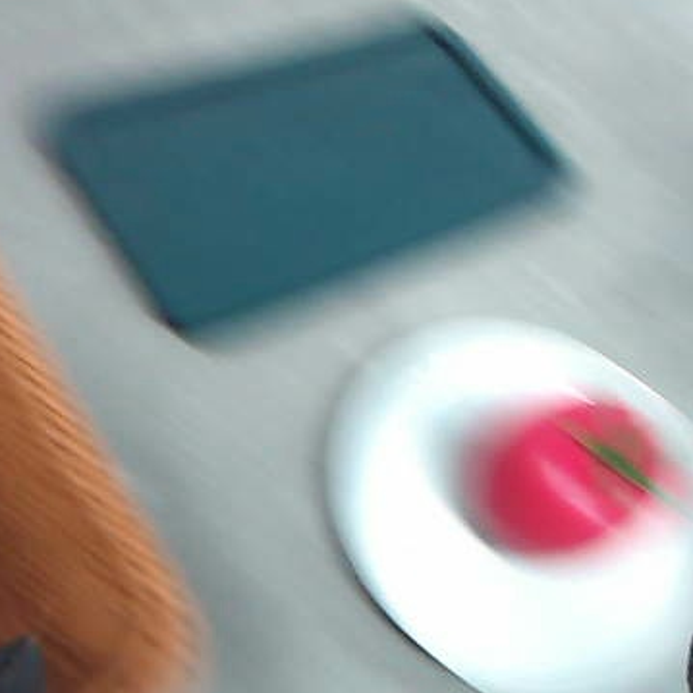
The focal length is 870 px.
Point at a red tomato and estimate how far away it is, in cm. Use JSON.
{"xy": [551, 493], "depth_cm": 34.8}
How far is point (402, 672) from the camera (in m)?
0.358
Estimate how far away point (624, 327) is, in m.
0.484
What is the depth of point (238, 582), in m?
0.358
